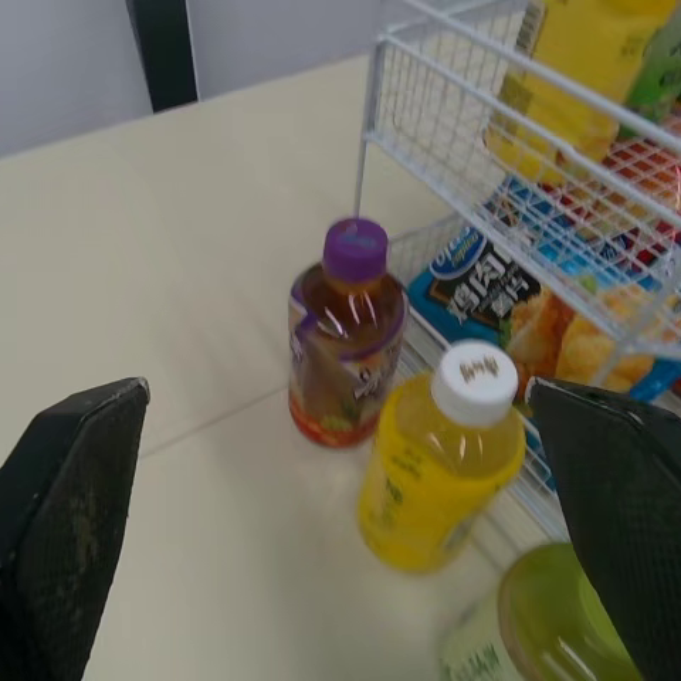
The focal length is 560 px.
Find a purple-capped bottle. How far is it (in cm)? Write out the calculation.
Location: (348, 305)
Opposite edges: (290, 332), (402, 332)
Span in pixels = 402 - 290 = 112 px
Physical span: about 5.8 cm
Distance = focal length * physical span / span in pixels = 560 * 5.8 / 112 = 29.0 cm
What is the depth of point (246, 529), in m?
0.330
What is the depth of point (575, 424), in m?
0.087
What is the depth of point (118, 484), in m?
0.085
